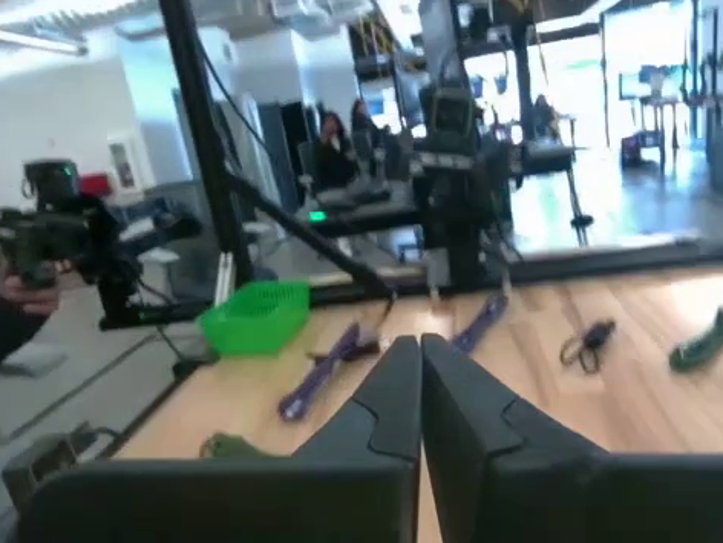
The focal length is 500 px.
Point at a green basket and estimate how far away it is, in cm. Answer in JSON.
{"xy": [248, 327], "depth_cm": 64.0}
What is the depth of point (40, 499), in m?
0.04
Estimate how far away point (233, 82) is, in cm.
449.6
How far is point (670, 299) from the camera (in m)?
0.61
